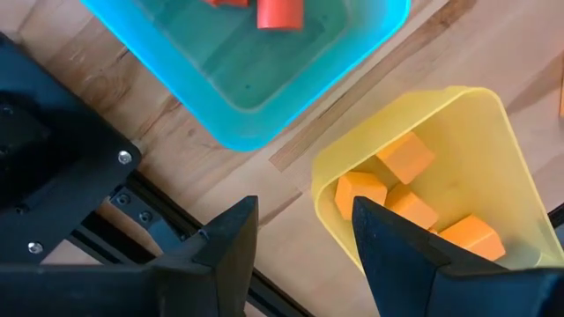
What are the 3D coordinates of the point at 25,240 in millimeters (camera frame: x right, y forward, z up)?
(-196, 213, -60)

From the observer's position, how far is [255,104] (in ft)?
0.722

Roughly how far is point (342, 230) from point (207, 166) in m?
0.119

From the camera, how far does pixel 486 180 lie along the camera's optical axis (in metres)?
0.229

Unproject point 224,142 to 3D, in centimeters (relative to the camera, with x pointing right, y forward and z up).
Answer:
(-3.3, 16.0, 1.1)

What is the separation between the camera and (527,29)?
218mm

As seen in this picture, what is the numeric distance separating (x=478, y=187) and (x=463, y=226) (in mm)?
38

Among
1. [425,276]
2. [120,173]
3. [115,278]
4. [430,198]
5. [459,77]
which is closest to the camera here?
[115,278]

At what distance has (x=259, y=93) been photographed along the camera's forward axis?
21.8 cm

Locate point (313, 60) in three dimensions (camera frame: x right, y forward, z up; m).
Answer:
(0.022, 0.213, 0.075)

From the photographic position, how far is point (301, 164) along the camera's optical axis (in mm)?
242

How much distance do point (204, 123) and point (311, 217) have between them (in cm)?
14.3

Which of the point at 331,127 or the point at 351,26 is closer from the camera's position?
the point at 351,26

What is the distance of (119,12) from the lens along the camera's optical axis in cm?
15.7

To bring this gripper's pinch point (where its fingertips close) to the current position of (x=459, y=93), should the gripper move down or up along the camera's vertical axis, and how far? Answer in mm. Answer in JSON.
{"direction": "up", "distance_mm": 57}

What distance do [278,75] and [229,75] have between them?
0.036 metres

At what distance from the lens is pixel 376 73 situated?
221 mm

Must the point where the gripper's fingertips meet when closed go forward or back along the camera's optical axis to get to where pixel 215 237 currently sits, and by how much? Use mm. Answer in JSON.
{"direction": "back", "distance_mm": 38}

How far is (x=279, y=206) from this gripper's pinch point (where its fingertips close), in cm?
14.7

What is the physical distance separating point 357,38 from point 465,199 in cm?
18.3

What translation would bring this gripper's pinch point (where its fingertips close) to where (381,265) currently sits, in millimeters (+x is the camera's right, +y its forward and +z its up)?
(18, -26, -12)

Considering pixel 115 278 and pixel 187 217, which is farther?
pixel 187 217

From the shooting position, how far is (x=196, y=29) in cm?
20.0

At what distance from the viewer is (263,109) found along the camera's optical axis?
219mm

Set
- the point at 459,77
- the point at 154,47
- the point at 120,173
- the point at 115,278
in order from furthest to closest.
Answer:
the point at 459,77, the point at 120,173, the point at 154,47, the point at 115,278

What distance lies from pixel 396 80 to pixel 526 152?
145 mm

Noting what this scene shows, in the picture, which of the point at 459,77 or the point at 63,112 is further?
the point at 459,77
